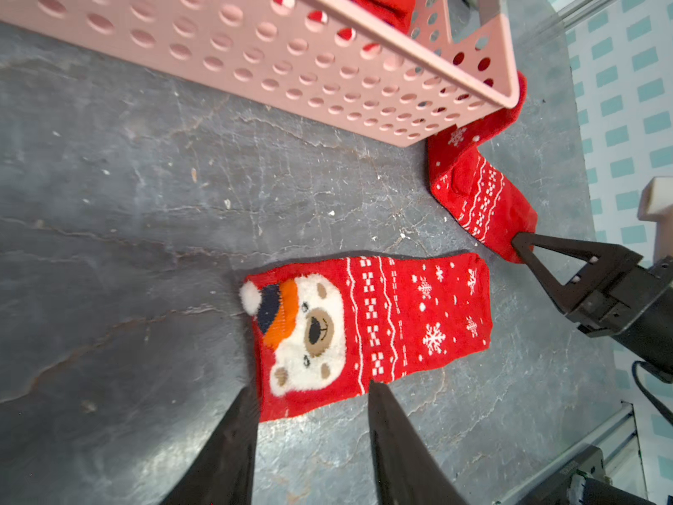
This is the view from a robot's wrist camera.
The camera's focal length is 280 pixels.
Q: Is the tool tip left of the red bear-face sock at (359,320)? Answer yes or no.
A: Yes
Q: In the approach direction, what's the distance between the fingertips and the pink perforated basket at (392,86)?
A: 11.6 cm
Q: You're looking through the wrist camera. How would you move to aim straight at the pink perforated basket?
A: 4.5 cm to the right, then 9.0 cm up
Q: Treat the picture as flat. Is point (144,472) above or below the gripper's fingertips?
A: Below
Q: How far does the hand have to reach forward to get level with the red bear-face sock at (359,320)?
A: 8.4 cm
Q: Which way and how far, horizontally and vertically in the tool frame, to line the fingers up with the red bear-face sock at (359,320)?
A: 3.2 cm to the right, then 3.8 cm down
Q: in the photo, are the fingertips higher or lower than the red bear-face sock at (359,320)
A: Lower
